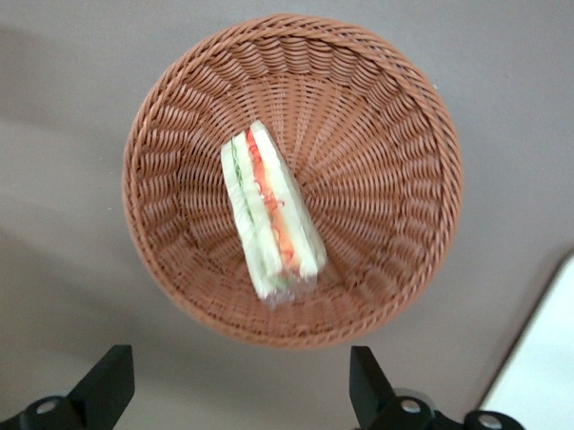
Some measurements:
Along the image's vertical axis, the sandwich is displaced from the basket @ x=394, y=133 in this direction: down.
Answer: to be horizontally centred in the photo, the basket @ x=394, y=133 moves left.
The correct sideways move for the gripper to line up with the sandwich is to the right.
